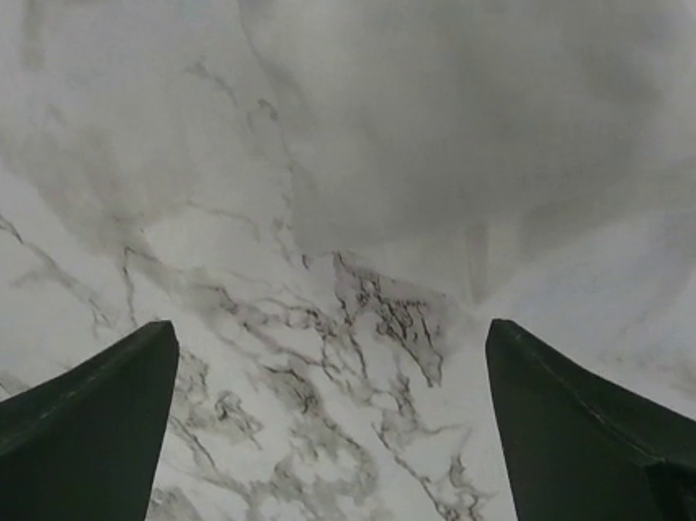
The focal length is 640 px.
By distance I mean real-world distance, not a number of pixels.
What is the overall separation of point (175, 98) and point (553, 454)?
125mm

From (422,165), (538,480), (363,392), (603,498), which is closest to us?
(603,498)

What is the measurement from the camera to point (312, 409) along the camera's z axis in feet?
0.792

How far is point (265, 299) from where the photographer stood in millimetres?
209

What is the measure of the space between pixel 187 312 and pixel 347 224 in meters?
0.074

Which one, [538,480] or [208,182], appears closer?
[538,480]

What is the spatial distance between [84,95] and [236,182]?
0.153ft

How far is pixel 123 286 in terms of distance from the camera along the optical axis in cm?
22.0

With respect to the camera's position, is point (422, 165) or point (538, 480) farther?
point (422, 165)

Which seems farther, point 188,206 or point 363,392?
point 363,392

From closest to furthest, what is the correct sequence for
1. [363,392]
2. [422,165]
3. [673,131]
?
[673,131], [422,165], [363,392]

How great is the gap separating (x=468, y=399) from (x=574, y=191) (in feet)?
0.293

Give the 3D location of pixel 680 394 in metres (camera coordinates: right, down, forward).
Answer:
(0.103, 0.041, 0.196)

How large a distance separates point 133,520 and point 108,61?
4.38 inches

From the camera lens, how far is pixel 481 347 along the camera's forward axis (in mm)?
202

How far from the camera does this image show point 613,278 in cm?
17.4

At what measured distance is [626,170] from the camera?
152mm

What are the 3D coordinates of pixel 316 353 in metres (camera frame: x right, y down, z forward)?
(-0.011, 0.032, 0.221)

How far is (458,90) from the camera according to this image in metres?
0.149

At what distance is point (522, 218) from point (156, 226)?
0.109 m

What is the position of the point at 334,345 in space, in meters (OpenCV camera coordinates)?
(-0.005, 0.028, 0.216)

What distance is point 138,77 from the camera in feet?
0.544

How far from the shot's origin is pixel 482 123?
0.501ft
